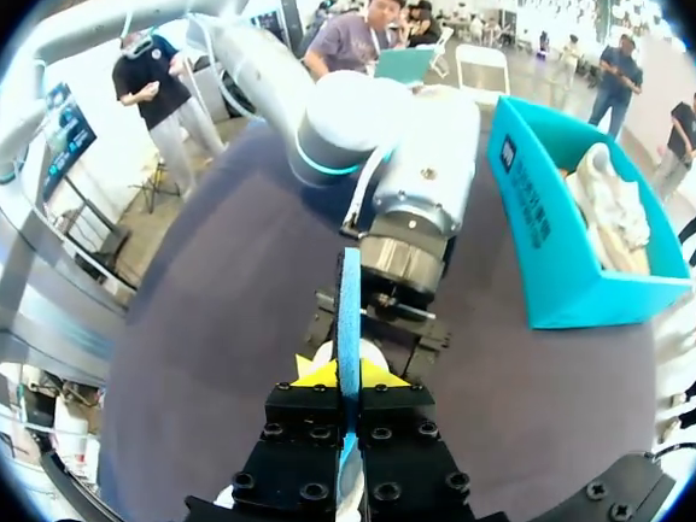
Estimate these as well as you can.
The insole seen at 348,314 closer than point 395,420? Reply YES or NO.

NO

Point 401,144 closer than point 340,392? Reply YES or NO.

NO

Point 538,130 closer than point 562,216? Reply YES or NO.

NO

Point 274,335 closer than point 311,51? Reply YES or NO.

YES

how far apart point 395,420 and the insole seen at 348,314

Straight line: 4.4 cm.

